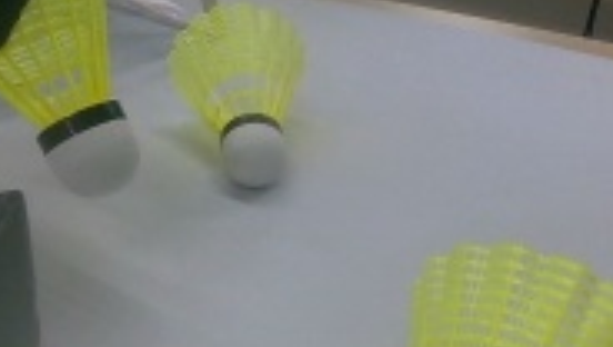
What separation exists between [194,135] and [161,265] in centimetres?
10.5

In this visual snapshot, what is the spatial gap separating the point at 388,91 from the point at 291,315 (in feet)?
0.62

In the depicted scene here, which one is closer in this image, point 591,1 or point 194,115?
point 194,115

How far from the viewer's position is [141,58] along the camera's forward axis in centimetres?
43.3

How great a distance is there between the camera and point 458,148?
1.081ft

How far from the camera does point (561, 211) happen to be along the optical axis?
0.927ft

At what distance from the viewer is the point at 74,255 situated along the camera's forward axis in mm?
255

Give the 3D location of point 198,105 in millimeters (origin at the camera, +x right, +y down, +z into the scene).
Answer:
(-48, -30, 321)

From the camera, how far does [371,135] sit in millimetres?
343

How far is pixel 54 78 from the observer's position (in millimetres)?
207

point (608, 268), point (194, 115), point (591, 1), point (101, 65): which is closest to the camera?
point (101, 65)

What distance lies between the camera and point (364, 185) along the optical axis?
0.30m

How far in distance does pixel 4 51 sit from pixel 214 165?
0.13 metres

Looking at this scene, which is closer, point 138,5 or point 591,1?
point 138,5

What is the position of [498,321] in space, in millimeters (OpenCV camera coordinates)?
(40, 31, 151)

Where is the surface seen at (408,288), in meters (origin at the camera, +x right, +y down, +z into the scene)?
(0.034, 0.038, 0.240)

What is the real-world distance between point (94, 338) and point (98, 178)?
4.9 centimetres

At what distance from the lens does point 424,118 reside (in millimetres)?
358

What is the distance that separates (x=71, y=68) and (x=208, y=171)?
11.0 centimetres

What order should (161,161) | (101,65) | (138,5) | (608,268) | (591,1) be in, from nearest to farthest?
1. (101,65)
2. (608,268)
3. (161,161)
4. (138,5)
5. (591,1)

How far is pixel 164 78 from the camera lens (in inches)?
15.92

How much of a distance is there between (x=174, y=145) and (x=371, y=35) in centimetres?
19.0

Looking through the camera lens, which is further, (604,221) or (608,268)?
(604,221)
